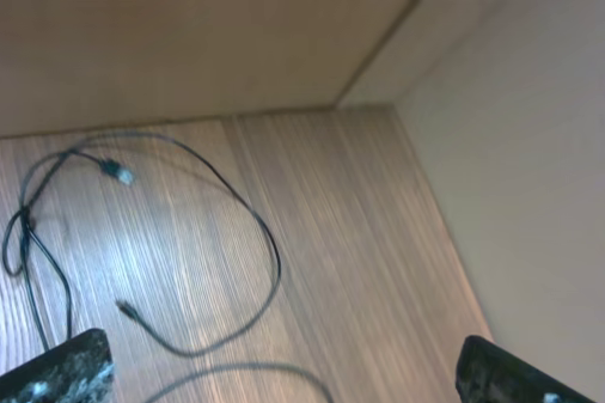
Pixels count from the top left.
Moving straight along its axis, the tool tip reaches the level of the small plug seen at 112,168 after 325 mm.
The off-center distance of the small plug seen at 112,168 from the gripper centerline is 191 mm to the left.
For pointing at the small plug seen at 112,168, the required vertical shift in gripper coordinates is down.
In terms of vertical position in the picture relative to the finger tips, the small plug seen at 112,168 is further up.
